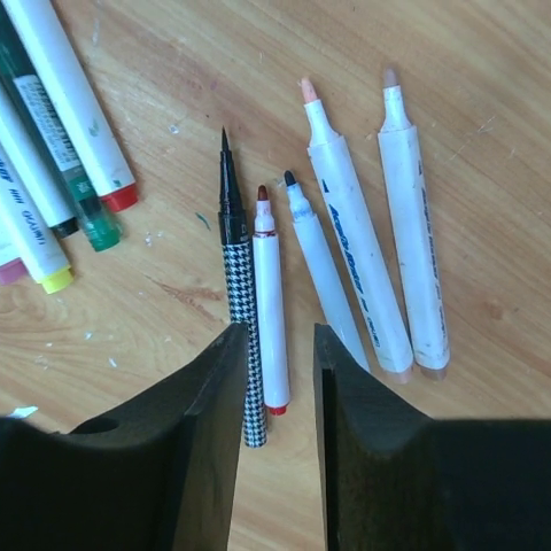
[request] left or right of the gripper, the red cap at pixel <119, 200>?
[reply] left
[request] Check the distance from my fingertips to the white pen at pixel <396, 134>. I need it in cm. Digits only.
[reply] 7.3
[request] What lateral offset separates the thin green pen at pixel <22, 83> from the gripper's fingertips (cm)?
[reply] left: 8.0
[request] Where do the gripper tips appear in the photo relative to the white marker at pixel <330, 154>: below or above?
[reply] below
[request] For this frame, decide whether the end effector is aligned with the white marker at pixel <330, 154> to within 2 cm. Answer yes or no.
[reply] no
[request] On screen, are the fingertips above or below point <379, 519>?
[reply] above
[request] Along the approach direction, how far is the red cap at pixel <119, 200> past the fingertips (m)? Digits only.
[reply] 0.043
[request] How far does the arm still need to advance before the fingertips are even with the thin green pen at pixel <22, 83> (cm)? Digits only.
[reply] 6.0
